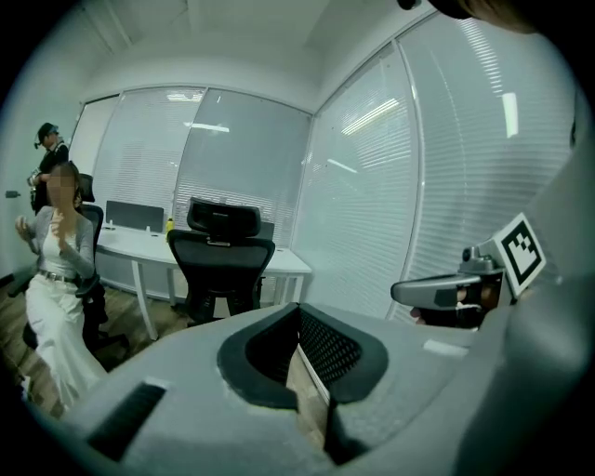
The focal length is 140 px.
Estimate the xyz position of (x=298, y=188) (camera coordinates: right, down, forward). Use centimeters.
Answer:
(0.5, -52.1, 148.8)

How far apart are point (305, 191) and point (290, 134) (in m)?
0.709

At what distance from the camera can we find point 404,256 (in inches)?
18.00

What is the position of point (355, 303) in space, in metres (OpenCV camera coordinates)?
(0.289, 0.344, 0.643)

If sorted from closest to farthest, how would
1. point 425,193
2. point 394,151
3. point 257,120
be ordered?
point 425,193 < point 394,151 < point 257,120

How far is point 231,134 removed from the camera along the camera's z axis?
1.154m

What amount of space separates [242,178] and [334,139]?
2.988ft

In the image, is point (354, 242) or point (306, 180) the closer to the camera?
point (354, 242)

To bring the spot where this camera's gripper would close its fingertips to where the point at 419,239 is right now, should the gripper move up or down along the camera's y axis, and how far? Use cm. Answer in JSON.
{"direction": "up", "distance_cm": 4.0}

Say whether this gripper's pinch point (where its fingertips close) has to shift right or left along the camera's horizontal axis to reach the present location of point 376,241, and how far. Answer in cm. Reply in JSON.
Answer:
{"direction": "right", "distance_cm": 34.4}

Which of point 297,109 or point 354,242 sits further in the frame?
point 297,109

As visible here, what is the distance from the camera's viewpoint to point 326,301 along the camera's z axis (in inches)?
33.61

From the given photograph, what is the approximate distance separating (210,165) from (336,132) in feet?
3.852

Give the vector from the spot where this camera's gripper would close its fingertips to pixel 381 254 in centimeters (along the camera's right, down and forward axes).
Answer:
(35.3, 2.7, 44.7)

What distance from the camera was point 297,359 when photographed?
938 millimetres

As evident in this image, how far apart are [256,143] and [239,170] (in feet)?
1.106

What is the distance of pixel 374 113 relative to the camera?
0.610m

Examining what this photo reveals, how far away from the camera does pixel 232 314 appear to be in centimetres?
74.7

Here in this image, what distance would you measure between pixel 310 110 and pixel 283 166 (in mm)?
829

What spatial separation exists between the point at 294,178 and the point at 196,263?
4.050 feet

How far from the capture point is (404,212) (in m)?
0.473

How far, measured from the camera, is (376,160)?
0.611m

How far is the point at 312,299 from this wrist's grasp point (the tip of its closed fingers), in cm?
99.4

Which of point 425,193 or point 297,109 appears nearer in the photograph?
point 425,193

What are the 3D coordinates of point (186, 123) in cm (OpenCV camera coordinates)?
(-112.9, -113.9, 95.7)

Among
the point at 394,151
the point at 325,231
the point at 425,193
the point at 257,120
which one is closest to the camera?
the point at 425,193

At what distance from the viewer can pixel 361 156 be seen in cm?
71.4
